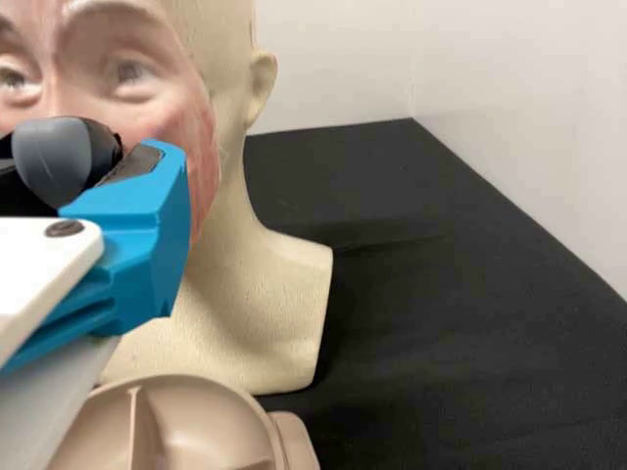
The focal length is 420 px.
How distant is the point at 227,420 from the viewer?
0.283m

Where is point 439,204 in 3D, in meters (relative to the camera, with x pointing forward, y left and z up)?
(0.573, -0.162, 0.034)

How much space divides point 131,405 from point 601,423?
1.034 feet

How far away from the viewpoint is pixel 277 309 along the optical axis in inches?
13.25

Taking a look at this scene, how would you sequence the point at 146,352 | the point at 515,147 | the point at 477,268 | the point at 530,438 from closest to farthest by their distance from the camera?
the point at 530,438, the point at 146,352, the point at 477,268, the point at 515,147

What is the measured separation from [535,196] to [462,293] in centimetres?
18.1

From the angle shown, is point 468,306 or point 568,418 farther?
point 468,306

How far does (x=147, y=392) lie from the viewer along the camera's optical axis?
296 mm

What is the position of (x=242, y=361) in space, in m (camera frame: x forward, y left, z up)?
(0.330, 0.061, -0.104)

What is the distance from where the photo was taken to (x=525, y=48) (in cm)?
49.4

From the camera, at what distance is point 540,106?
479mm

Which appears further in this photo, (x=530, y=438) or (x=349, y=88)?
(x=349, y=88)

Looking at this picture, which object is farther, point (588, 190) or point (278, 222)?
point (278, 222)

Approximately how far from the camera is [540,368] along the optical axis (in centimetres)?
33.0

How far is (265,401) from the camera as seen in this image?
32.8 cm

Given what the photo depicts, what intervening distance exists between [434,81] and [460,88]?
0.113 metres

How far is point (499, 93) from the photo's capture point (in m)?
0.561

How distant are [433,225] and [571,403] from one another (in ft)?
0.852

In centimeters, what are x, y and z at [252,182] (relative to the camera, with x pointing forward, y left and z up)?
(70.7, 11.4, 7.8)

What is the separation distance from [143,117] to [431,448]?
0.269 meters

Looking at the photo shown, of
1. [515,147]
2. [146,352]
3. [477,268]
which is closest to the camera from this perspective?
[146,352]

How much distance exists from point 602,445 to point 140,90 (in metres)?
0.346

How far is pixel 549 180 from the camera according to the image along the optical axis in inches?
18.77
